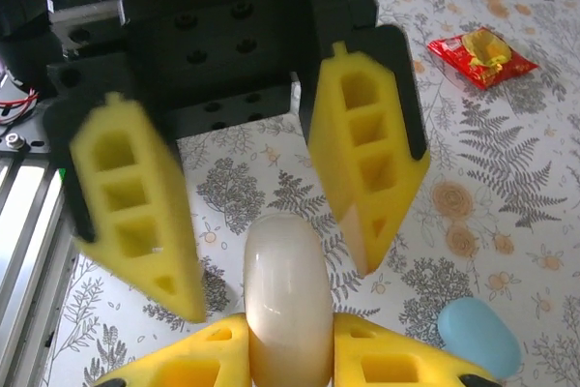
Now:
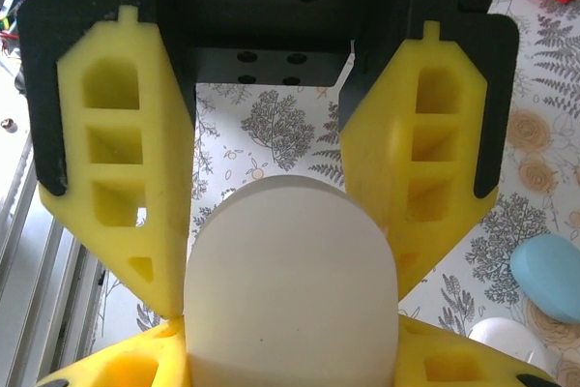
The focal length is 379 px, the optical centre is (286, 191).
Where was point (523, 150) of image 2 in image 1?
[450, 218]
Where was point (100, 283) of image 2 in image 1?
[47, 346]
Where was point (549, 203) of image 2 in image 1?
[472, 267]
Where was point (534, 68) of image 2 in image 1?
[459, 144]
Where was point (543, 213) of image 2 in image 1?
[467, 276]
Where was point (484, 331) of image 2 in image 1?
out of view
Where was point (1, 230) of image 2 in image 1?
out of view
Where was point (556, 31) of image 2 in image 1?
[477, 113]
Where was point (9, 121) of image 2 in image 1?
out of view
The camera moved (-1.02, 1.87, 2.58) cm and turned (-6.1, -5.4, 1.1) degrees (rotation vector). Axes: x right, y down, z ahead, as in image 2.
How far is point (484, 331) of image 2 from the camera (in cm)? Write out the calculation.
Same point in image 1: out of view, so can't triangulate
Depth ≈ 23.1 cm
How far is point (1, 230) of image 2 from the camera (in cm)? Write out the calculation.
Same point in image 1: out of view, so can't triangulate
Depth ≈ 27.2 cm
